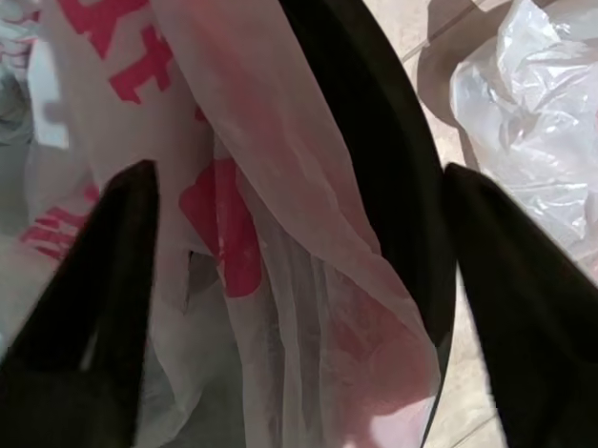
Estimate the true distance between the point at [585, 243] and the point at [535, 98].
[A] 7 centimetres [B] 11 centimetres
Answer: B
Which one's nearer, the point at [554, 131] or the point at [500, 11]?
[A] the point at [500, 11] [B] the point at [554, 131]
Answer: B
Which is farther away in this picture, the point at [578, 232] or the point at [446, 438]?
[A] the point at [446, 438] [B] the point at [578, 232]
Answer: A
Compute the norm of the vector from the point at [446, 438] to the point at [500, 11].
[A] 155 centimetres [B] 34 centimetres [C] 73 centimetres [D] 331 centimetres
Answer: B
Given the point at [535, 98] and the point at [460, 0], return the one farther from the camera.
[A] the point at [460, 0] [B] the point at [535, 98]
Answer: A
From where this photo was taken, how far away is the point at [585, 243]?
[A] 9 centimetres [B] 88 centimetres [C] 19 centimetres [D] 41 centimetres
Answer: D
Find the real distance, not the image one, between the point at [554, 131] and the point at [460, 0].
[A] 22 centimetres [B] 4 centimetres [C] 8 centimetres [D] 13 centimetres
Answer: D
